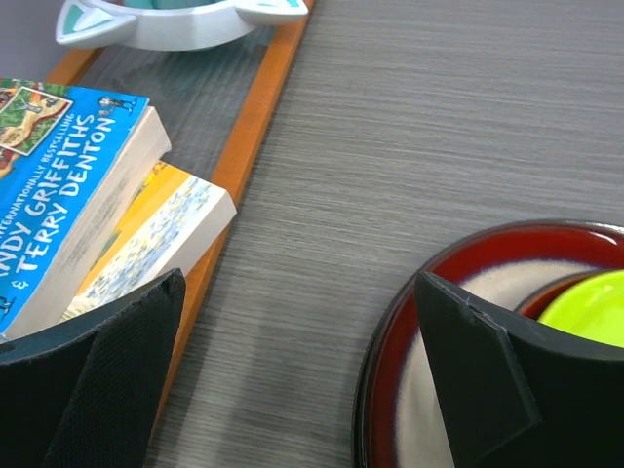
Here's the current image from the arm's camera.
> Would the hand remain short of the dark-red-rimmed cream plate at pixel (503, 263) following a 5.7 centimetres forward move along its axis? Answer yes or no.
no
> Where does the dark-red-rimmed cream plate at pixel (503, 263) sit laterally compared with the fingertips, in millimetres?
right 95 millimetres
